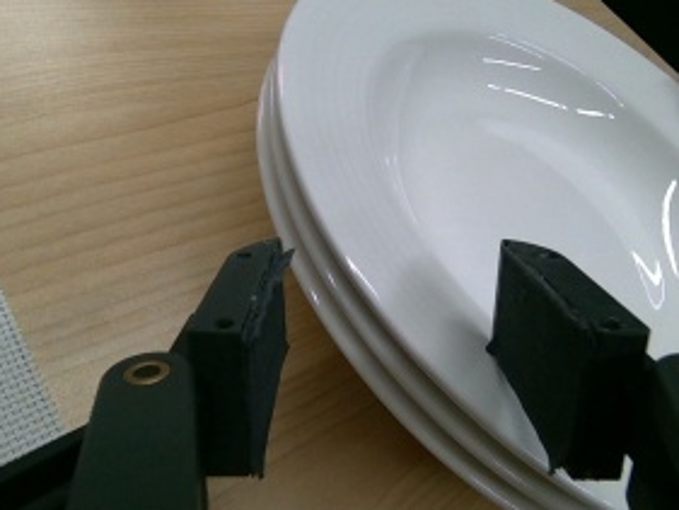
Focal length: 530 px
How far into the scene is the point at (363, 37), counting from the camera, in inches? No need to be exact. It's about 6 in away.
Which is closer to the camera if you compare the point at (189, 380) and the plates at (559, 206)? The point at (189, 380), I think.
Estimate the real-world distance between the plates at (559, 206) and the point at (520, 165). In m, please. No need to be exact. roughly 0.02 m
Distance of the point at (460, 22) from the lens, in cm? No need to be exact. Estimated at 19 cm.
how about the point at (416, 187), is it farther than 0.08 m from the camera yes
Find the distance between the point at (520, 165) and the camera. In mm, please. Somewhere near 203 mm.
